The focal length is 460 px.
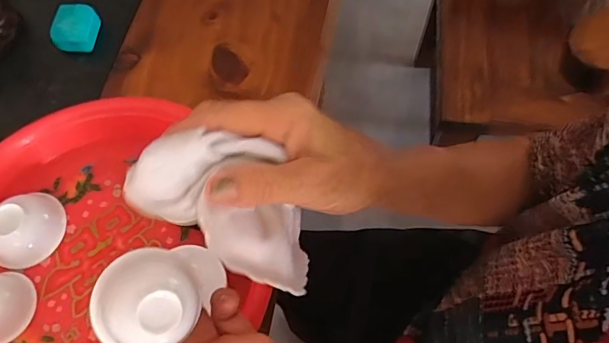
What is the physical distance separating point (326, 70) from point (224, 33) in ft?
2.513

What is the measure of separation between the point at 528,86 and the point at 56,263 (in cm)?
72.2

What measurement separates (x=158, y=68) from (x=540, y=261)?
1.146 feet

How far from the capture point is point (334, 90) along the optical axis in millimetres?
1195

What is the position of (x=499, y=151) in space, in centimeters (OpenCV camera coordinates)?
(15.2, -1.5, 35.9)

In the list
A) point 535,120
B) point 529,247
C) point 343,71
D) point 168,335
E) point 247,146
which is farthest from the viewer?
point 343,71

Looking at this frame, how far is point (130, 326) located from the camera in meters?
0.205

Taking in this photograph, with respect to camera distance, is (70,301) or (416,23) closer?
(70,301)

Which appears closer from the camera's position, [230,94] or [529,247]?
[529,247]

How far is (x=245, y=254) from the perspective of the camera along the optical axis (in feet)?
0.809

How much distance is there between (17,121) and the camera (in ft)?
1.449

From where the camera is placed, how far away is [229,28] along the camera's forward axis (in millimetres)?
442

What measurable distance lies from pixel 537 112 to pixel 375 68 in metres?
0.543

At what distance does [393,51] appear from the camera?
1.353 m

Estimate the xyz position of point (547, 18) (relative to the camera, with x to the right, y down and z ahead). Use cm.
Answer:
(51.6, -32.5, 97.6)

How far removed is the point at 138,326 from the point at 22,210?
0.208m

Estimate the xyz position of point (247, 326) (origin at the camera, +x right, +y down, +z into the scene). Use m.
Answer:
(-0.034, 0.092, 0.274)

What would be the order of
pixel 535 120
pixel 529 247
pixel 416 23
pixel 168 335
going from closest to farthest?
pixel 168 335
pixel 529 247
pixel 535 120
pixel 416 23

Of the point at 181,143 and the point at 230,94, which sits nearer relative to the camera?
the point at 181,143

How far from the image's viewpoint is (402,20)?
52.53 inches

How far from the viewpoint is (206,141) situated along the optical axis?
0.757 ft

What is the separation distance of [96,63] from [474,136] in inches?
23.12

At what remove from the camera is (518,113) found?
734mm
